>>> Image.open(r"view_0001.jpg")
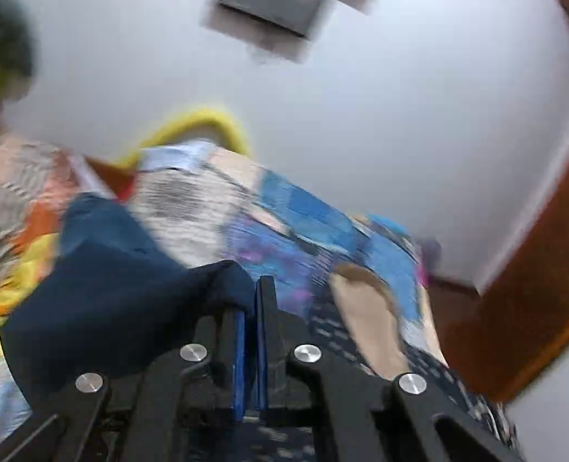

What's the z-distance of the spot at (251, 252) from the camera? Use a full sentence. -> Relative to the camera, the spot at (251, 252) sits at a depth of 59 cm.
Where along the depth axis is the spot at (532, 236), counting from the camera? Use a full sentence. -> As far as I can tell, the spot at (532, 236) is 186 cm from the camera.
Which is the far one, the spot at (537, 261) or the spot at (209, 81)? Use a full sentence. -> Depth comparison of the spot at (537, 261) and the spot at (209, 81): the farther is the spot at (537, 261).
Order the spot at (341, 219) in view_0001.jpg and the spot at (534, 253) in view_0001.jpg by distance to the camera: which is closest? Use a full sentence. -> Of the spot at (341, 219) in view_0001.jpg and the spot at (534, 253) in view_0001.jpg, the lower depth value goes to the spot at (341, 219) in view_0001.jpg.
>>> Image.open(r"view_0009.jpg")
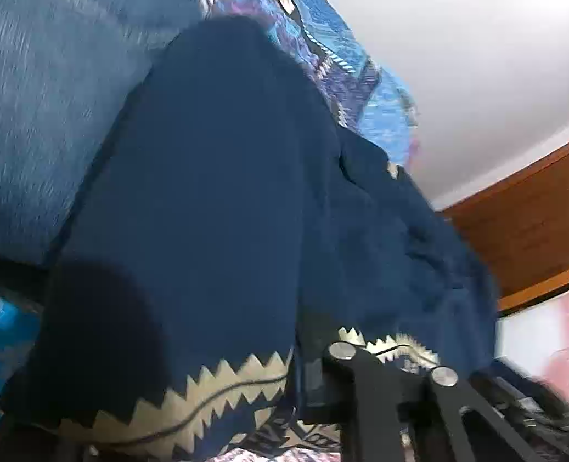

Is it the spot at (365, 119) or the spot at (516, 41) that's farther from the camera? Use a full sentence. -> Out of the spot at (365, 119) and the spot at (516, 41), the one further from the camera is the spot at (516, 41).
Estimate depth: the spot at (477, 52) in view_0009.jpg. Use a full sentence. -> From the lens, the spot at (477, 52) in view_0009.jpg is about 126 cm away.
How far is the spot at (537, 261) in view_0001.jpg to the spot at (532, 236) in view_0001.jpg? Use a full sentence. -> A string stretched from the spot at (537, 261) in view_0001.jpg to the spot at (532, 236) in view_0001.jpg would measure 19 cm.
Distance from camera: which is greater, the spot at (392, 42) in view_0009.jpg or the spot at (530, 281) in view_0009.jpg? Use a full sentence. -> For the spot at (392, 42) in view_0009.jpg versus the spot at (530, 281) in view_0009.jpg, the deeper object is the spot at (530, 281) in view_0009.jpg.
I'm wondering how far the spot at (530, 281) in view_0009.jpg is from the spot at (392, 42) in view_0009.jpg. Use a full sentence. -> The Euclidean distance from the spot at (392, 42) in view_0009.jpg to the spot at (530, 281) in view_0009.jpg measures 148 cm.
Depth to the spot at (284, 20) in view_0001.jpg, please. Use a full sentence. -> The image puts the spot at (284, 20) in view_0001.jpg at a depth of 108 cm.
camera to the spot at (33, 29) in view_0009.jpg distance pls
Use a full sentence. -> The spot at (33, 29) in view_0009.jpg appears at a camera distance of 8 cm.
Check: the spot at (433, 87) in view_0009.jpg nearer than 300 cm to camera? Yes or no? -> yes
